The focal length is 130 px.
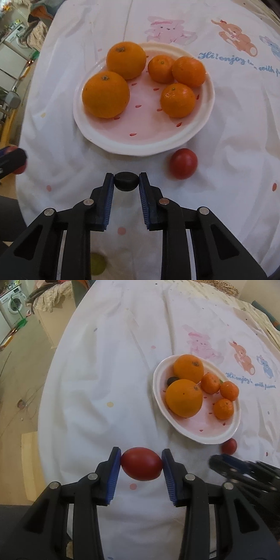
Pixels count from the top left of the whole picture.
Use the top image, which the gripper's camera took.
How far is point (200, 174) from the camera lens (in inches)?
5.34

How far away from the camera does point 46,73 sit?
207 mm

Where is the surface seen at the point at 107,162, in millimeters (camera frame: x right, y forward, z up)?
(-40, 160, -29)

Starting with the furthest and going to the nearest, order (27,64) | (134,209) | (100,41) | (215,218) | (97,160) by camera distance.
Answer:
(27,64) > (100,41) > (97,160) > (134,209) > (215,218)

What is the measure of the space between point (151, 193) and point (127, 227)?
0.241 feet

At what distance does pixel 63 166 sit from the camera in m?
0.166

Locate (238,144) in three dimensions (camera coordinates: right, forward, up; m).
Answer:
(0.122, 0.131, -0.005)

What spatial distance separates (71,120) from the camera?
7.08 inches

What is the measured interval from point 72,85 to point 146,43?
0.500 ft

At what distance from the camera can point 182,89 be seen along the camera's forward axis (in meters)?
0.137

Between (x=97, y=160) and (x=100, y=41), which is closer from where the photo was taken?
(x=97, y=160)

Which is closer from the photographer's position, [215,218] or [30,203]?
[215,218]

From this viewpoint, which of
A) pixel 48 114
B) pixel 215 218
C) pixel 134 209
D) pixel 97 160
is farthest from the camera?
pixel 48 114

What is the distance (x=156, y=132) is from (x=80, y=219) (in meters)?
0.126

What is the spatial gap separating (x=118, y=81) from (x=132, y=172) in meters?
0.110

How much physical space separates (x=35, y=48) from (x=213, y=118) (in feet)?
3.180

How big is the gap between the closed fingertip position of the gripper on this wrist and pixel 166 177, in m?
0.046

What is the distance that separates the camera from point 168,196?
136 mm

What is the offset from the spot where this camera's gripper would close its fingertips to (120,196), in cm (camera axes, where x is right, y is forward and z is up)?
(-1.0, 1.7, -2.7)

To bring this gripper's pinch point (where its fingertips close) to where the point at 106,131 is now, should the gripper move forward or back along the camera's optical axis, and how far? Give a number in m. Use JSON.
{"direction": "forward", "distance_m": 0.040}

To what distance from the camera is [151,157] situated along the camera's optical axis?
154 millimetres

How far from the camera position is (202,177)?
0.439 ft

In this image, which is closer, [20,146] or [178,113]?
[178,113]

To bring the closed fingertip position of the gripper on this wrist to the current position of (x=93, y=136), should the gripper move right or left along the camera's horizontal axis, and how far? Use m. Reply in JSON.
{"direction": "left", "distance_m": 0.044}

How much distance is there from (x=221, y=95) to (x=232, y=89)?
0.087ft

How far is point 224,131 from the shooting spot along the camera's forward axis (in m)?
0.139

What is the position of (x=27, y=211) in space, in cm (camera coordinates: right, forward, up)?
(-19.9, 14.7, -13.1)
